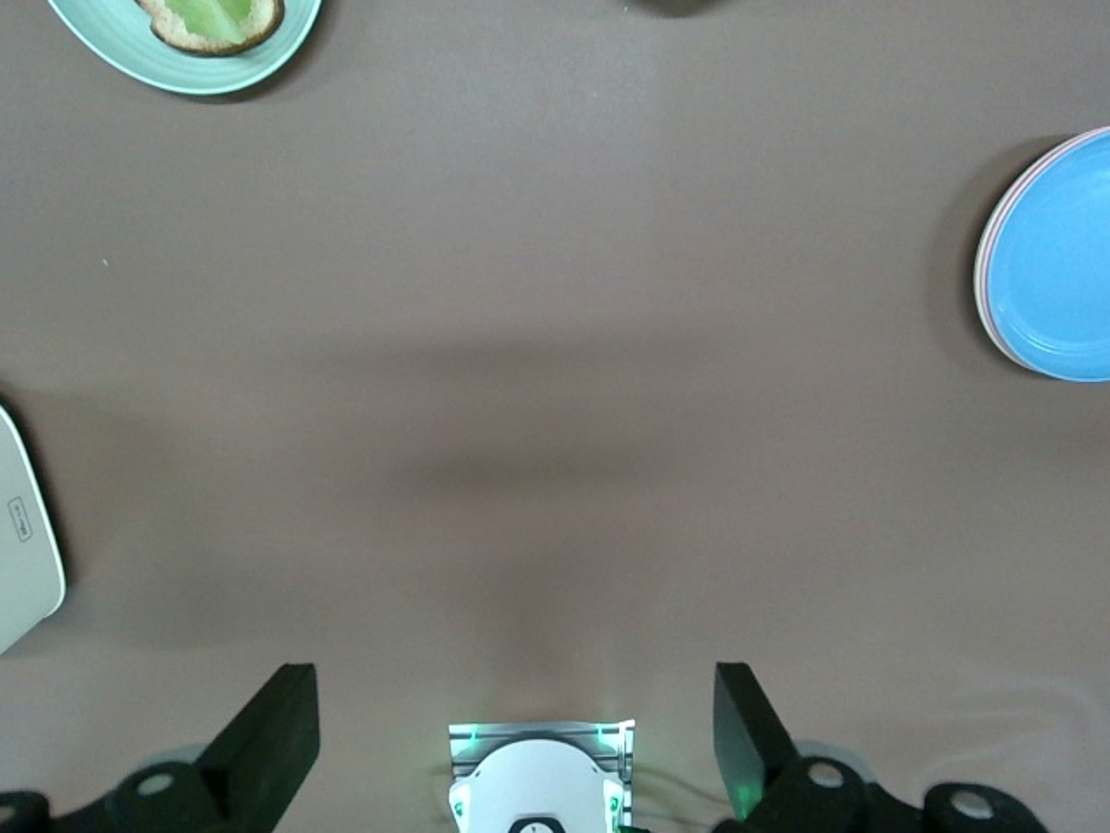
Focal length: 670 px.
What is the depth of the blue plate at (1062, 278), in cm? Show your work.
Physical size ≈ 18.0 cm
Edges: (1040, 157), (1040, 373)
Size in pixels = 373 - 157 = 216 px
Distance = focal length * physical size / size in pixels = 670 * 18.0 / 216 = 55.8 cm
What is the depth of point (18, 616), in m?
0.554
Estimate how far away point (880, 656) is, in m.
0.693
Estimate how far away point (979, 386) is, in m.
0.597
